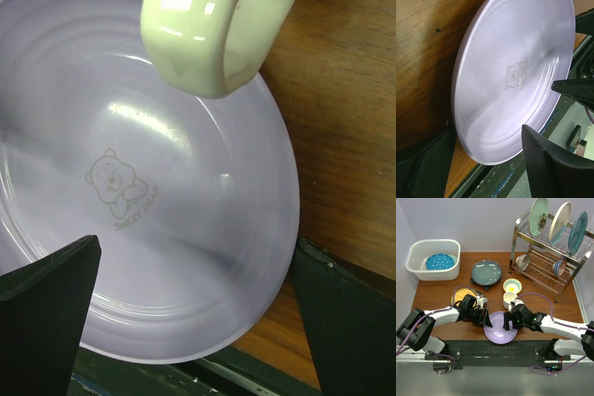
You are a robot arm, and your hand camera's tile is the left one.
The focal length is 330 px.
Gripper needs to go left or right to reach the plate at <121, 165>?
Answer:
left
